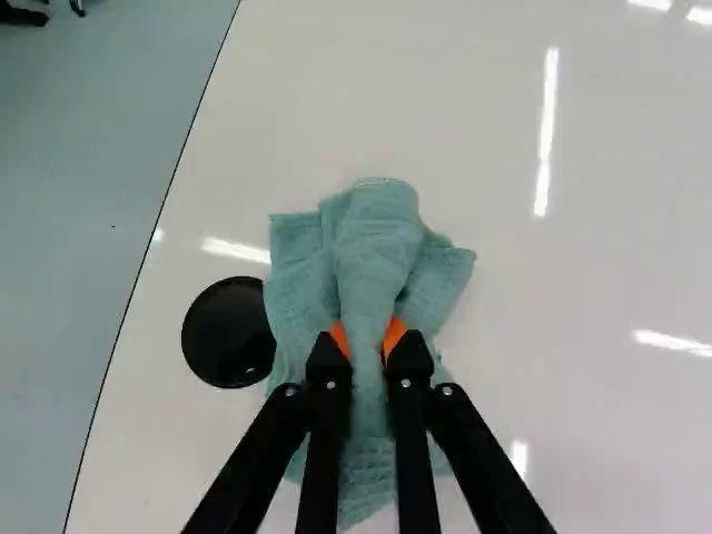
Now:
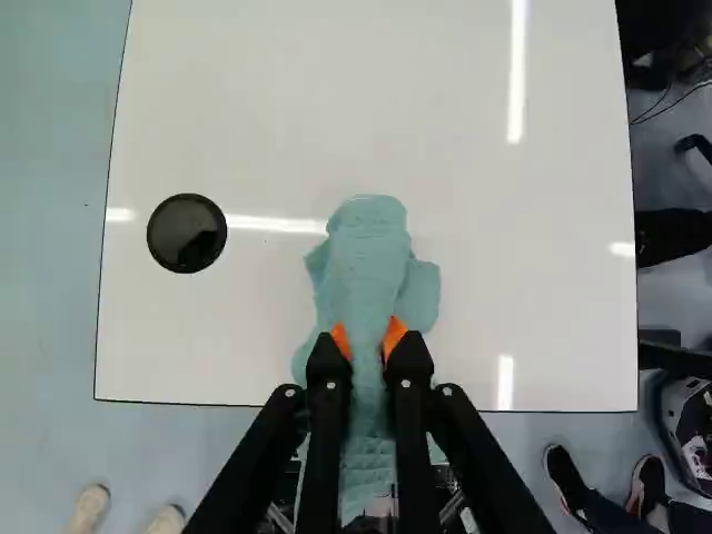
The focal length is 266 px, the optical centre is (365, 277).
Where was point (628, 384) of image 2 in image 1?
out of view
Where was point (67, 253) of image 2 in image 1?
[79, 274]
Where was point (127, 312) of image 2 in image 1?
[124, 442]
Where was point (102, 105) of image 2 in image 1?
[156, 137]
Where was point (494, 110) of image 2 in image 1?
[645, 239]
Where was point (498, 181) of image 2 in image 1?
[655, 331]
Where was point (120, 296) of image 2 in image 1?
[120, 417]
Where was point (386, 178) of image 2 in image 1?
[509, 307]
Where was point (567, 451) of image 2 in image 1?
out of view
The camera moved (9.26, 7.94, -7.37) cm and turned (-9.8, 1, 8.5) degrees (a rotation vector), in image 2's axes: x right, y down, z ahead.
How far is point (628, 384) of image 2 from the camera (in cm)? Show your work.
In image 1: out of view, so can't triangulate
Depth ≈ 28.5 cm
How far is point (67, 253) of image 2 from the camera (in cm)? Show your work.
In image 1: (79, 274)
Lens distortion: too large to triangulate
Depth ≈ 100.5 cm
